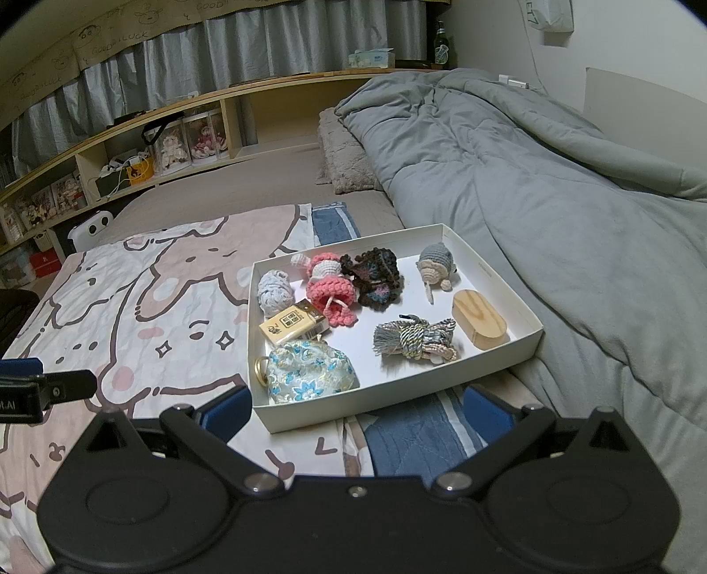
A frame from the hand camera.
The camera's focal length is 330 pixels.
Query: Of the oval wooden case @ (479, 318) and the spot at (231, 99), which one is farther from the camera? Reply in plain English.
Result: The more distant is the spot at (231, 99).
Query: Which is the more faraway one, the pink crochet toy @ (329, 287) or the floral pouch @ (309, 368)? Reply in plain English.
Result: The pink crochet toy is further away.
Query: What's the depth to the shallow white box @ (525, 318)? Answer in inches. Reply in plain English.
Result: I'd say 13.8 in.
Query: How much distance separates the camera from the grey duvet @ (552, 176)? Answer in inches. Reply in plain English.
Result: 17.9 in or so.
Query: What's the distance to the grey crochet mouse @ (435, 264) from the camera position? Answer in inches. Reply in plain English.
Result: 17.5 in or so.
Query: What's the depth to the yellow packet @ (293, 326)? Answer in inches. Reply in plain English.
Result: The depth is 15.4 in.
Query: depth from camera for the spot at (305, 276)
Answer in inches. Reply in plain English.
Result: That's 19.8 in.
